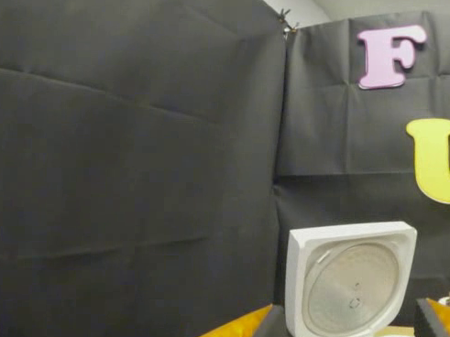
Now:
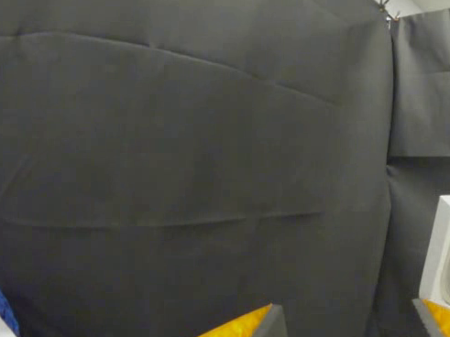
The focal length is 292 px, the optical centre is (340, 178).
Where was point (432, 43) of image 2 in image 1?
[326, 55]
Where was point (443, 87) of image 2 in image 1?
[332, 101]
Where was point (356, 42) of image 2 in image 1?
[246, 56]
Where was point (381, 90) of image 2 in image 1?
[268, 105]
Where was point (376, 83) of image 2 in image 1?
[262, 99]
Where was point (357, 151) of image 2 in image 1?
[239, 171]
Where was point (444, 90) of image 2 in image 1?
[333, 104]
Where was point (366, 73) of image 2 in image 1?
[251, 89]
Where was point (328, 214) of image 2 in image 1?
[209, 239]
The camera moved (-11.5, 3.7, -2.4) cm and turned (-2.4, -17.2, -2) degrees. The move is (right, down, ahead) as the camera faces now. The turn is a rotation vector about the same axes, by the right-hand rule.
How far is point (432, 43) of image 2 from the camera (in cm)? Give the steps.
Same point in image 1: (326, 55)
Lens distortion: too large to triangulate
Estimated depth ≈ 122.9 cm
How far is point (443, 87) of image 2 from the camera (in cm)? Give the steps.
Same point in image 1: (332, 101)
Lens distortion: too large to triangulate
Estimated depth ≈ 115.6 cm
